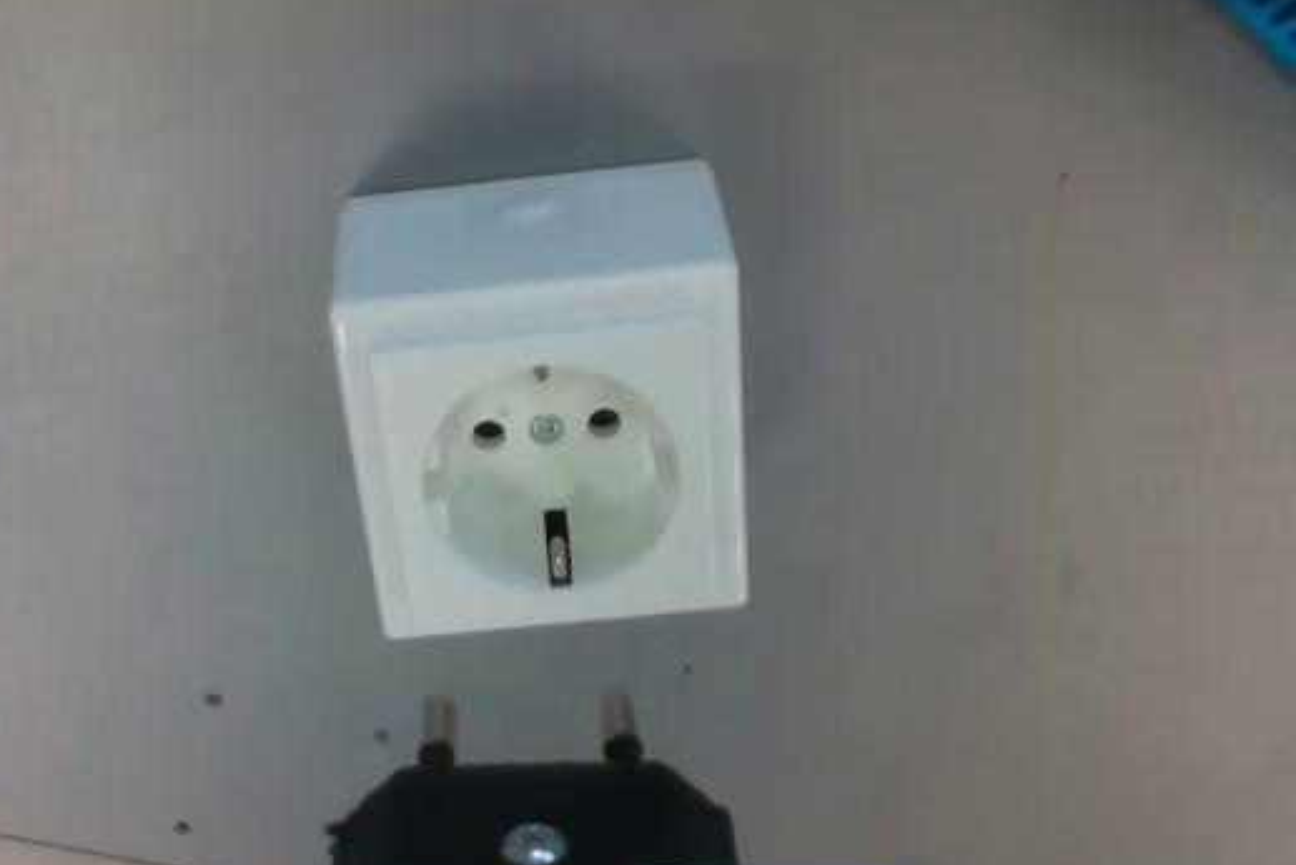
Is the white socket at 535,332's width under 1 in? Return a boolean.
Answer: False
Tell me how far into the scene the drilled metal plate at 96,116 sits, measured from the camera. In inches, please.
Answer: About 10.0 in
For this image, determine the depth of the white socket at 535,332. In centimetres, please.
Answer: About 22.1 cm
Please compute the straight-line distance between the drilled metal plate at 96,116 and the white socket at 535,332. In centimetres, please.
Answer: About 8.9 cm
